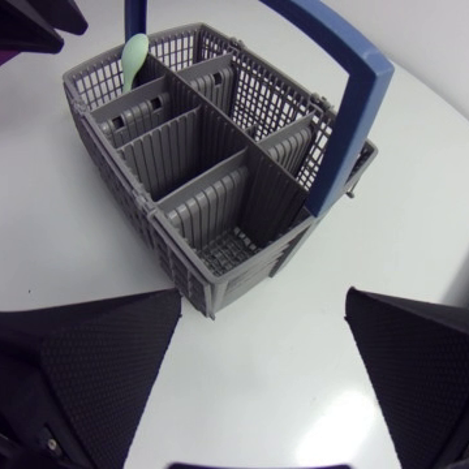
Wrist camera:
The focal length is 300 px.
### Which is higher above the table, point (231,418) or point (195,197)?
Point (195,197)

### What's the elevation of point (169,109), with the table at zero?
7.6 centimetres

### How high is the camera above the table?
25.2 centimetres

